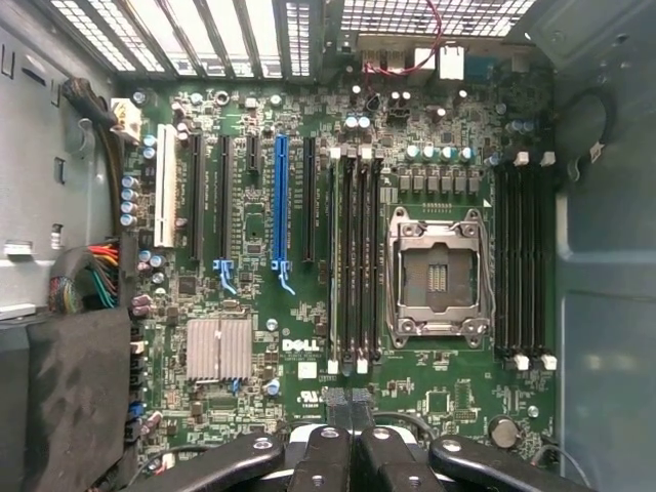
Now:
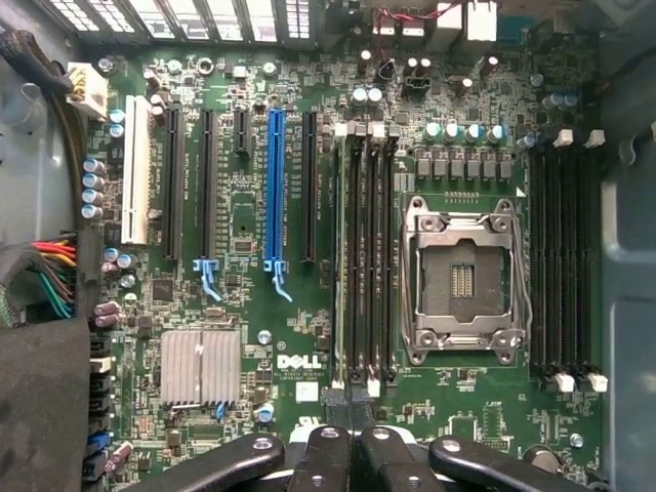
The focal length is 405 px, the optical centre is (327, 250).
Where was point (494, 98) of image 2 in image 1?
[465, 124]
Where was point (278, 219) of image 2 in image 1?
[283, 226]
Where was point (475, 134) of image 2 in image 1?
[447, 155]
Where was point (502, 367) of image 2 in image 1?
[471, 350]
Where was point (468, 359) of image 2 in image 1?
[443, 343]
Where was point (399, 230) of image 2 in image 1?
[384, 235]
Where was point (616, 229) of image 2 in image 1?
[566, 234]
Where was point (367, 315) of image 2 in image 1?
[357, 306]
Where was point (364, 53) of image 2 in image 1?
[355, 88]
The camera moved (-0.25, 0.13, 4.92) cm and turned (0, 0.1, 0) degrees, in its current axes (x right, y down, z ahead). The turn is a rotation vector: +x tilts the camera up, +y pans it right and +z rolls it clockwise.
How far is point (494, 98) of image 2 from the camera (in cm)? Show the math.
Match in image 1: (465, 124)
Lens distortion: small
Corrected for the turn = (465, 124) rotated by (0, -0.1, 0) degrees = (464, 124)
Parallax in x = 464 − 494 = -30 px
Pixels from centre = 464 − 327 = 137 px
Depth = (focal length × move right − pixels from centre × move ahead) / parallax = (405 × (-0.25) − 137 × 4.92) / (-30) = (-101.25 − 674.04) / (-30) = -775.29 / (-30) = 25.8 cm
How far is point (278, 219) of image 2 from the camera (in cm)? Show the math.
Match in image 1: (283, 226)
Lens distortion: small
Corrected for the turn = (283, 226) rotated by (0, -0.1, 0) degrees = (282, 226)
Parallax in y = 226 − 219 = 7 px, too small to triangulate
Depth by eye ≈ 24.1 cm
